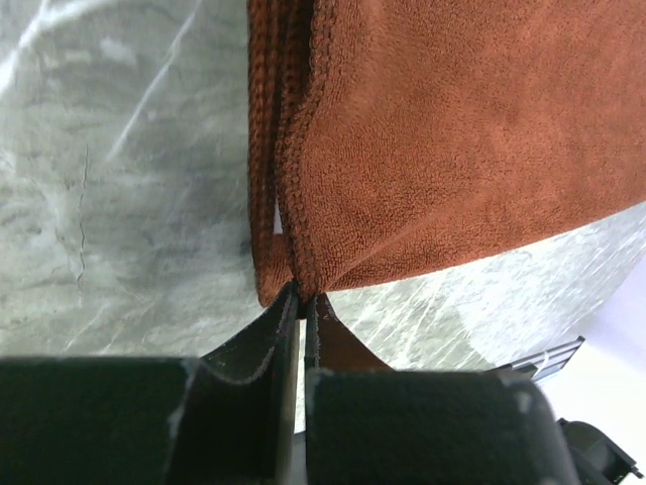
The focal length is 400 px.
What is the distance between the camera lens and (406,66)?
0.144 m

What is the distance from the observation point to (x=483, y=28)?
15.2cm

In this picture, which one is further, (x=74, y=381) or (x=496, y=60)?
(x=496, y=60)

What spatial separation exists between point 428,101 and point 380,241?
0.059m

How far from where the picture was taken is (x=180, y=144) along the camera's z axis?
12.9 centimetres

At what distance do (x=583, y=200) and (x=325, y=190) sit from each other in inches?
7.43

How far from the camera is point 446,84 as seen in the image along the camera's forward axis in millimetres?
158

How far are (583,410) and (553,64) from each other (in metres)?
0.724

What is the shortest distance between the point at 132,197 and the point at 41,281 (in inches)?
1.59

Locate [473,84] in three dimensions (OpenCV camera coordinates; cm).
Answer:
(6.4, -6.7, 16.4)

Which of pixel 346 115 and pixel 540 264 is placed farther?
pixel 540 264

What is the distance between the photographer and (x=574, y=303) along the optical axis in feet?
1.714

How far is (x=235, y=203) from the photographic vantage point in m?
0.152

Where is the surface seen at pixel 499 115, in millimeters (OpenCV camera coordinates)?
(82, -60, 181)

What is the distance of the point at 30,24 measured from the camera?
0.308 ft

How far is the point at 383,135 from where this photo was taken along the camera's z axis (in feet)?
0.507

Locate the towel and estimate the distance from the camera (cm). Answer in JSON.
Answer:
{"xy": [444, 141], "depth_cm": 17.0}

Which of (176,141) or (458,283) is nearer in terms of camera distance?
(176,141)
